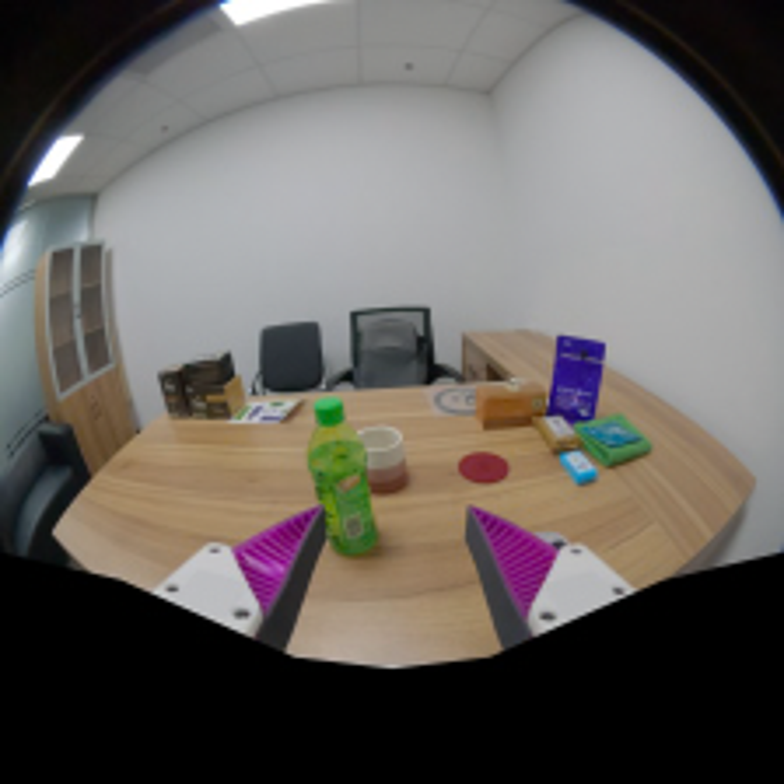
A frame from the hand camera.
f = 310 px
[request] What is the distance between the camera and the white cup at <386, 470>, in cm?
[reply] 44 cm
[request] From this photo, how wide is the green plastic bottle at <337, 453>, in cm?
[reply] 5 cm
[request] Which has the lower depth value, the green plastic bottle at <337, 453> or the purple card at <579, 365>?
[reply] the green plastic bottle
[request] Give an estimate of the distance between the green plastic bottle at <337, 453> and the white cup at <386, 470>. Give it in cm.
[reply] 17 cm
